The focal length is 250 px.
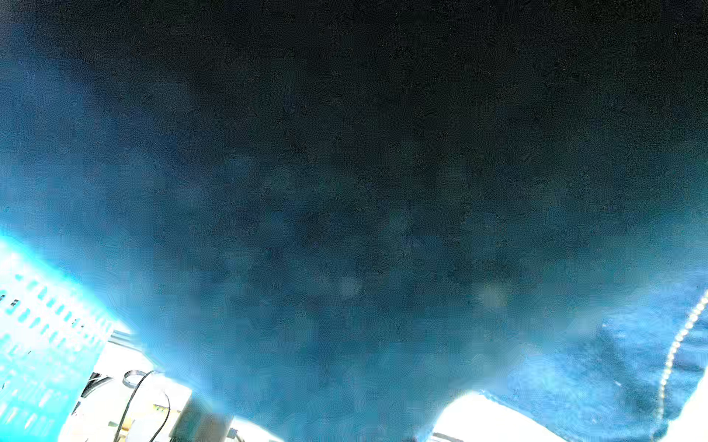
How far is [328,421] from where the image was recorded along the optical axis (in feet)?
0.207

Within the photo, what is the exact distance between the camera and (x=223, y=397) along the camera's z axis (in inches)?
2.88

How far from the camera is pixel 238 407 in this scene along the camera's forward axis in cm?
7.3
